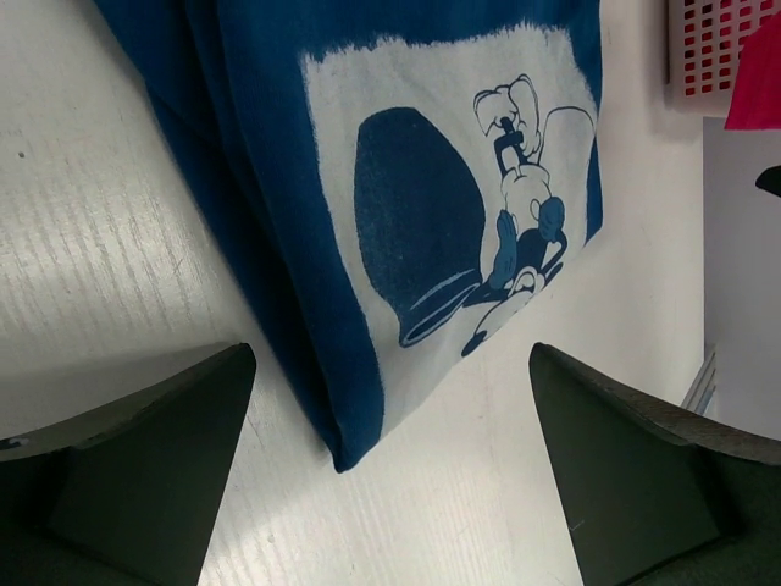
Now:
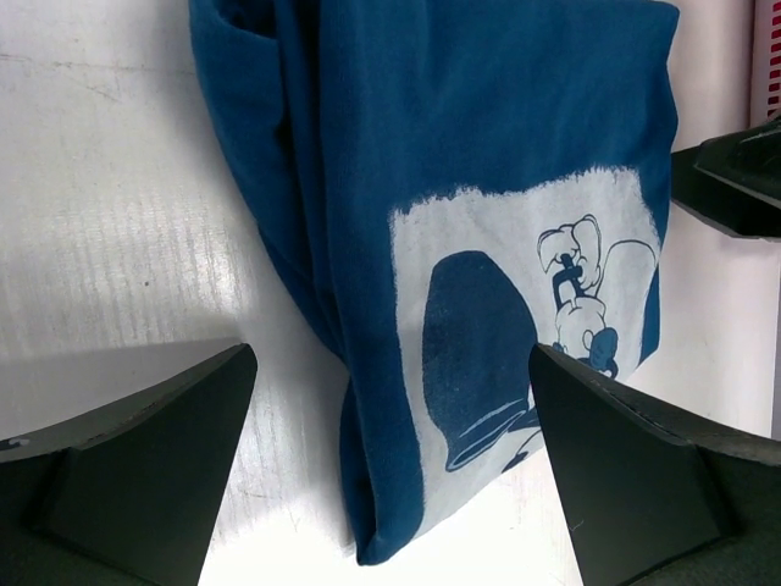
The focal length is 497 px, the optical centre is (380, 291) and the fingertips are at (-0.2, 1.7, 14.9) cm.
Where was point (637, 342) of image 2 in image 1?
[583, 214]
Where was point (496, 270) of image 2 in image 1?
[431, 129]
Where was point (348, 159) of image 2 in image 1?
out of view
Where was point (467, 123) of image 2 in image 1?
out of view
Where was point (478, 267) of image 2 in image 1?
[411, 126]
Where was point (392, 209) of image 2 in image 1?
[301, 52]
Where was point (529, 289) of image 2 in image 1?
[469, 151]
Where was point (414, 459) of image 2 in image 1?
[362, 333]
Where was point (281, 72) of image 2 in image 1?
out of view
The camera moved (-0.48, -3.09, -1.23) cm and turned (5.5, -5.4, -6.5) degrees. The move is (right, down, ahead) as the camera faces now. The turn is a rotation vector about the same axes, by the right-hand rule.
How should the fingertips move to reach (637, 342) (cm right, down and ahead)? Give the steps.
Same point in image 1: (583, 214)
Lens distortion: small
Corrected for the turn = (583, 214) rotated by (-5.5, 5.4, 6.5) degrees = (643, 287)
Shift in y = 287 - 342 = -55 px
Pixels from centre = 287 - 291 = -4 px
Depth = (focal length * move down - pixels from centre * move ahead) / shift = (497 * (-3.09) - (-4) * (-1.23)) / (-55) = (-1535.73 - 4.92) / (-55) = -1540.65 / (-55) = 28.0 cm
Right of the camera ≈ 14.8 cm
Down from the camera ≈ 2.9 cm
Offset = (right, down, depth) - fingertips = (14.8, 2.9, 28.0) - (-0.2, 1.7, 14.9) = (15.0, 1.2, 13.1) cm
Between the fingers? no
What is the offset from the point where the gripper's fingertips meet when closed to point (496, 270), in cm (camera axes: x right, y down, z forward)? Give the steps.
Same point in image 1: (431, 129)
Lens distortion: small
Corrected for the turn = (431, 129) rotated by (-5.5, 5.4, 6.5) degrees = (492, 187)
Shift in y = 187 - 270 = -83 px
Pixels from centre = 187 - 291 = -104 px
Depth = (focal length * move down - pixels from centre * move ahead) / shift = (497 * (-3.09) - (-104) * (-1.23)) / (-83) = (-1535.73 - 127.92) / (-83) = -1663.65 / (-83) = 20.0 cm
Right of the camera = (x - centre x) * depth / focal length = (496 - 380) * 20.0 / 497 = 4.7 cm
Down from the camera = (y - centre y) * depth / focal length = (270 - 291) * 20.0 / 497 = -0.8 cm
Offset = (right, down, depth) - fingertips = (4.7, -0.8, 20.0) - (-0.2, 1.7, 14.9) = (4.9, -2.5, 5.1) cm
Between the fingers? no
